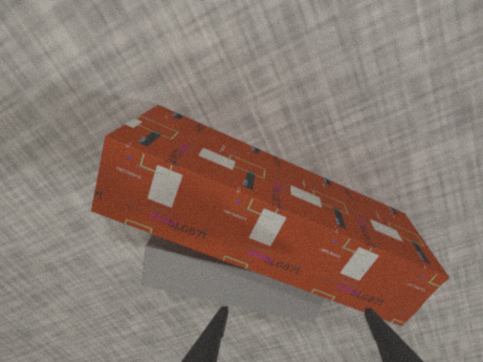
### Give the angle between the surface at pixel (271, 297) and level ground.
0°.

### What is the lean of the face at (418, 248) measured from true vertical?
0°.

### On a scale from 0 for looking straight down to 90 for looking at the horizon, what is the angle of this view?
25°.

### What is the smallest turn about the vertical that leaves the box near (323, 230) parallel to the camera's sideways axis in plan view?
22°.

